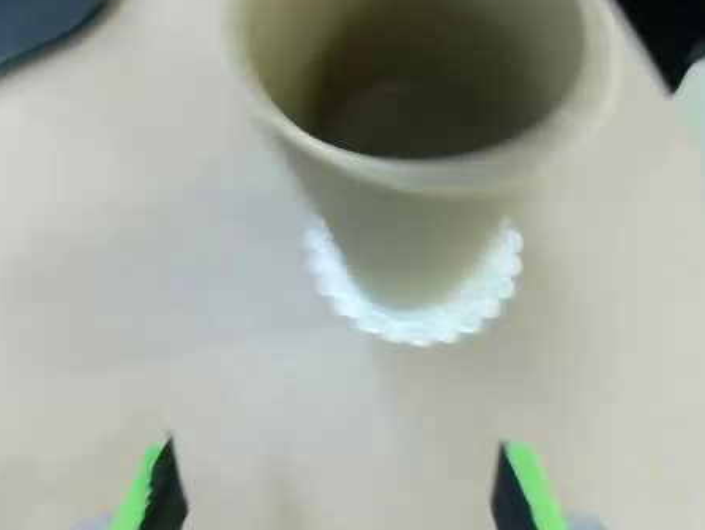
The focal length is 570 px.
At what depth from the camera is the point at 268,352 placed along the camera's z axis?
0.843 ft

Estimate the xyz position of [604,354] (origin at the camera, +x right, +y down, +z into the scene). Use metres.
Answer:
(0.118, 0.040, 0.248)

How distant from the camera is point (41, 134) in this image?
30.0 cm

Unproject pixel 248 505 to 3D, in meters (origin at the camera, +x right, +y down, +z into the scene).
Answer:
(-0.046, 0.108, 0.239)

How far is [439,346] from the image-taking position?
0.253 meters

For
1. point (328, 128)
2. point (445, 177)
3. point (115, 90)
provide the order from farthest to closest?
point (115, 90) → point (328, 128) → point (445, 177)

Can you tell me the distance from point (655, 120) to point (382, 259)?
0.211m

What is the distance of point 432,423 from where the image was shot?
0.244 metres

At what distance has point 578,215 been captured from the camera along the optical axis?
0.267m

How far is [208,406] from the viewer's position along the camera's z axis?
0.251m

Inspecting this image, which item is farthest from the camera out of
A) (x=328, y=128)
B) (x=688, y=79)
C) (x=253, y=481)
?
(x=688, y=79)

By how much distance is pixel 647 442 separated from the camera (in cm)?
23.5

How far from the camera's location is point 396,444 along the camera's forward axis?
243mm

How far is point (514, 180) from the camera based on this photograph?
0.350 ft

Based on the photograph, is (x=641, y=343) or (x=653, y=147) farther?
(x=653, y=147)

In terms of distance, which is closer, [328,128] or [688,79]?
[328,128]

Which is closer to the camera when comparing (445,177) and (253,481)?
(445,177)

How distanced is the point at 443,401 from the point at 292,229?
0.107 metres

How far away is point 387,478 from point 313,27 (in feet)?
0.604

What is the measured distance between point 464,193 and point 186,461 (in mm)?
199

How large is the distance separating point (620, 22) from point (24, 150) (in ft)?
1.202

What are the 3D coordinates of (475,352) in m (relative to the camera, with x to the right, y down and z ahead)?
(0.056, 0.039, 0.251)

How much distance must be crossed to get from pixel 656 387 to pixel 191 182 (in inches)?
9.90
